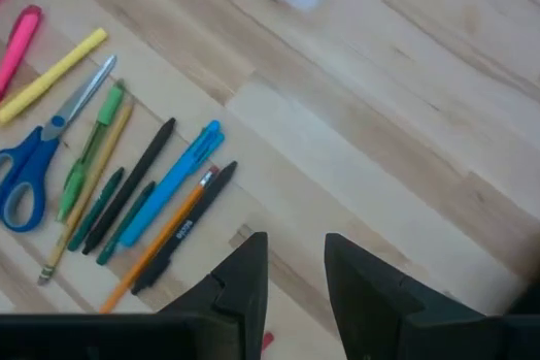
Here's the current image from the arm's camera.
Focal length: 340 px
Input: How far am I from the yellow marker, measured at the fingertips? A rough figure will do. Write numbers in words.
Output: Three hundred nineteen millimetres.
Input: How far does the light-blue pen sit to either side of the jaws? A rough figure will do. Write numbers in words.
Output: Eighty-nine millimetres to the left.
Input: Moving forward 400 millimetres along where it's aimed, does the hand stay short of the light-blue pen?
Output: No.
